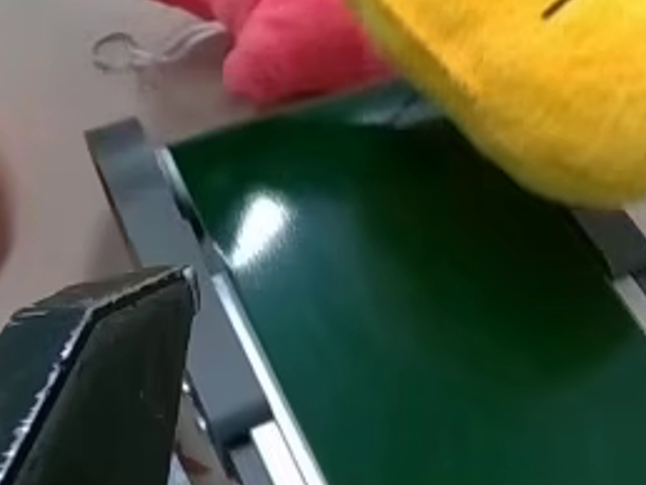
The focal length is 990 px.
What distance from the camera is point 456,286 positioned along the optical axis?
0.786 feet

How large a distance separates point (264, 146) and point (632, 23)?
0.347 feet

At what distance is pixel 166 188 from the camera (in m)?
0.253

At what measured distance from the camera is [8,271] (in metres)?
0.303

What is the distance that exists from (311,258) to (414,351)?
35mm

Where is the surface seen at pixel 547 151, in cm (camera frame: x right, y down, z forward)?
(4.7, -1.9, 20.1)

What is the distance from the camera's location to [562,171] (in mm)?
203

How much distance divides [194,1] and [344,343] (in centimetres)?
14.9

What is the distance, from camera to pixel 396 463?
0.210 meters

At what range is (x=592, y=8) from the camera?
196 millimetres

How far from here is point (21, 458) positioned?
0.064 metres

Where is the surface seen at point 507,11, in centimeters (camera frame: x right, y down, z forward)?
(3.7, -4.7, 19.6)

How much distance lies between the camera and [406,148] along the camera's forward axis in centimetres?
26.5

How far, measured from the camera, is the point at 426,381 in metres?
0.223

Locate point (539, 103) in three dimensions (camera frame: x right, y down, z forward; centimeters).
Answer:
(4.4, -2.8, 19.7)
